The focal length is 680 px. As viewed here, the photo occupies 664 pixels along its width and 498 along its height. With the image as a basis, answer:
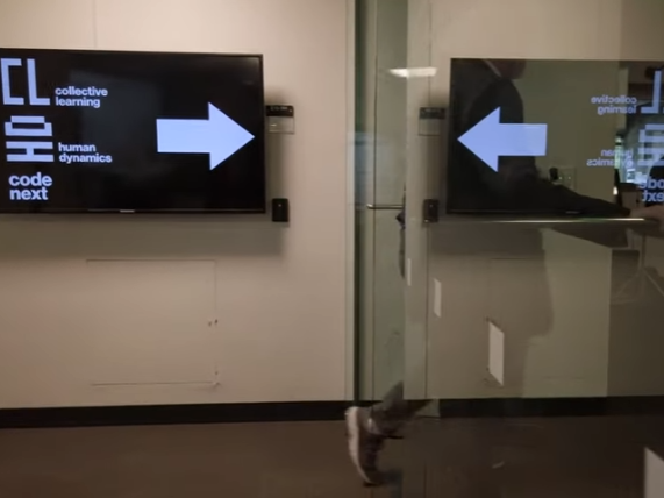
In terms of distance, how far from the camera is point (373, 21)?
9.72ft

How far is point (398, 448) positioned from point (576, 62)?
191cm

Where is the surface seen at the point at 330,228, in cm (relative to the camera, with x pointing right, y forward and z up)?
(0, 335, 10)

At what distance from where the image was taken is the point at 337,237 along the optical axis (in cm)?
335

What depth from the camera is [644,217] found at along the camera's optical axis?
3.04 m

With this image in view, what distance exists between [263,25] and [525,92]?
1.27 meters

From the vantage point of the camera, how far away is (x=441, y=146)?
314cm

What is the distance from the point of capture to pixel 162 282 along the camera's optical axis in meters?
3.35

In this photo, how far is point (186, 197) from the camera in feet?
10.5

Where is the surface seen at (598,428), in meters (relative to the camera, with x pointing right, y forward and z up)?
(1.27, 3.18, -0.86)

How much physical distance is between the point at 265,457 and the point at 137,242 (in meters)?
1.19

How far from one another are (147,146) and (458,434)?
6.39 ft

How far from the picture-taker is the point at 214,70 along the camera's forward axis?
314 centimetres

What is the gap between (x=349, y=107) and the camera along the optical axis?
10.8 ft

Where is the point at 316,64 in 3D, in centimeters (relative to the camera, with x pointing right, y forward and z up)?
(-7, 327, 89)

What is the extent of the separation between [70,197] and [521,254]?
2.13m

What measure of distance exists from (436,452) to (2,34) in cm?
268

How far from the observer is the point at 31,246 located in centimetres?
329
